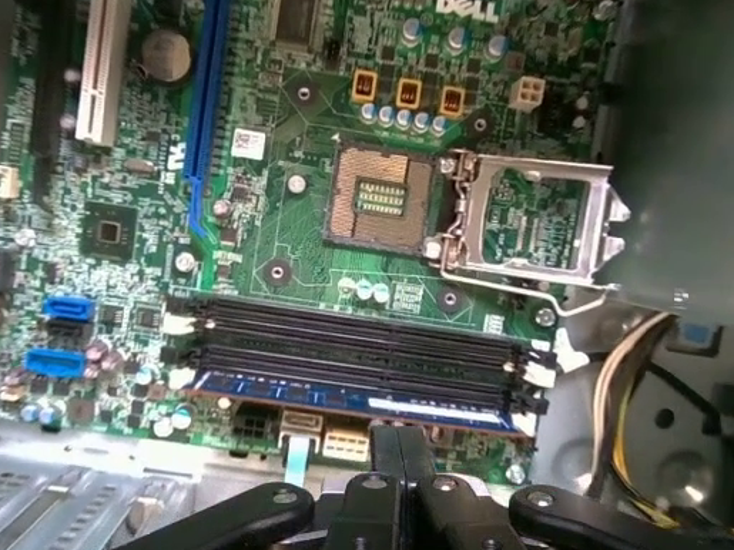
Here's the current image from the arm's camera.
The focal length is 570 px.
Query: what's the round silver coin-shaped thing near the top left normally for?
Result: Powering the board's clock and settings memory
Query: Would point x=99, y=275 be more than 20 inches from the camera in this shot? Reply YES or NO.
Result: NO.
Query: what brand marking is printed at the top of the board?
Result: It has a white DELL logo.
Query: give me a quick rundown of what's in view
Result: A green computer motherboard sits in a metal case, with an empty CPU socket whose metal retention frame is flipped open to the right. Below the socket are long black memory slots, and blue and white expansion slots are at the upper left. Black gripper fingers reach in from the bottom edge, and some loose cables lie at the lower right.
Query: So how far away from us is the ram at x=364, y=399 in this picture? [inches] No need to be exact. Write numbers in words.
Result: Nine inches.
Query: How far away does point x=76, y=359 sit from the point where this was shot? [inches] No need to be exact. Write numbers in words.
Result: Nine inches.
